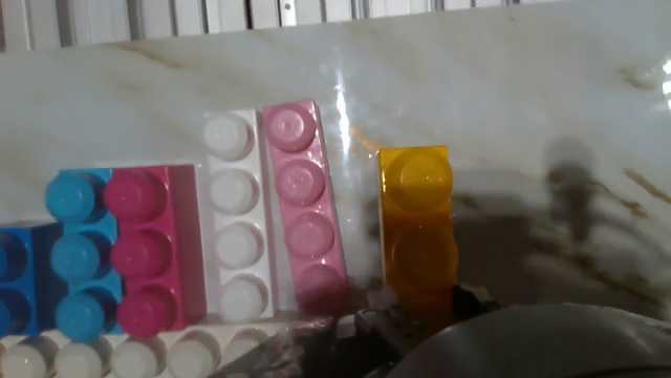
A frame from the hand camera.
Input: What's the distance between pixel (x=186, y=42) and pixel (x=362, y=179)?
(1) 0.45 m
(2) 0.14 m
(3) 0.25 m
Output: (2) 0.14 m
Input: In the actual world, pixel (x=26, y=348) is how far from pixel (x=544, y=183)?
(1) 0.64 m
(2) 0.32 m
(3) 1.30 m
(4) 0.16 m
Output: (2) 0.32 m
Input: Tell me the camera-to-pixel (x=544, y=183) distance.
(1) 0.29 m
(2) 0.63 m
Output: (1) 0.29 m
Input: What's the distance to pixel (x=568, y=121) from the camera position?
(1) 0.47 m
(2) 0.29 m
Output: (2) 0.29 m
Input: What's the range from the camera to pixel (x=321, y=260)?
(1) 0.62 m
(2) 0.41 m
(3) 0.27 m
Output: (3) 0.27 m
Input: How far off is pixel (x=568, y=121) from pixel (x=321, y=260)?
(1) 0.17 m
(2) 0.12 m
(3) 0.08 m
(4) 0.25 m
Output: (1) 0.17 m
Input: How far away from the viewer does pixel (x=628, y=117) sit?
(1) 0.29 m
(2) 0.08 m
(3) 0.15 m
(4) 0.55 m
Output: (1) 0.29 m
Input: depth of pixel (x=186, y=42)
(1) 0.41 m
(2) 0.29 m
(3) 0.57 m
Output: (2) 0.29 m
